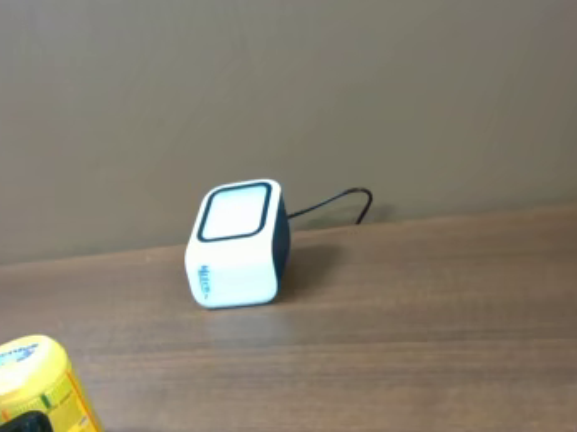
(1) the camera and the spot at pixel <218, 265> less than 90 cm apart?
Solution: Yes.
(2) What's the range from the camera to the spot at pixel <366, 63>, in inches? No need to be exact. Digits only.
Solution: 23
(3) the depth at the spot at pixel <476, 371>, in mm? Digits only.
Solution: 369
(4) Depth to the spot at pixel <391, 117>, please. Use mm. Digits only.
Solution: 603
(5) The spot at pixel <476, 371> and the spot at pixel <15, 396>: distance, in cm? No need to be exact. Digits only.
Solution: 30
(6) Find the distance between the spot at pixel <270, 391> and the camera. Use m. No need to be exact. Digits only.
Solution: 0.40
